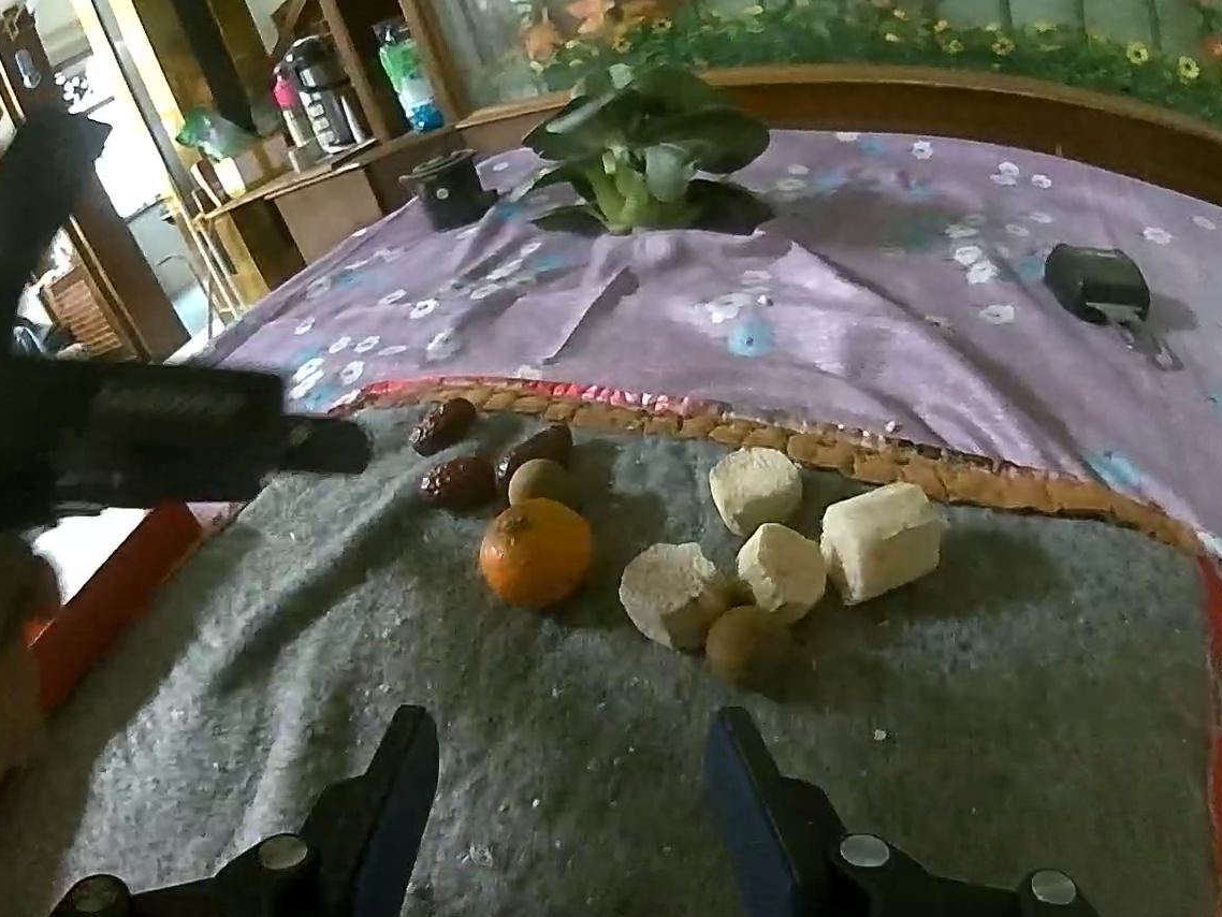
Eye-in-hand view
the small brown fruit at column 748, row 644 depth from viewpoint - 0.157 m
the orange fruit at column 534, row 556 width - 0.033 m
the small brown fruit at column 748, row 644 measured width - 0.019 m
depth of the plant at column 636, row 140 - 0.342 m
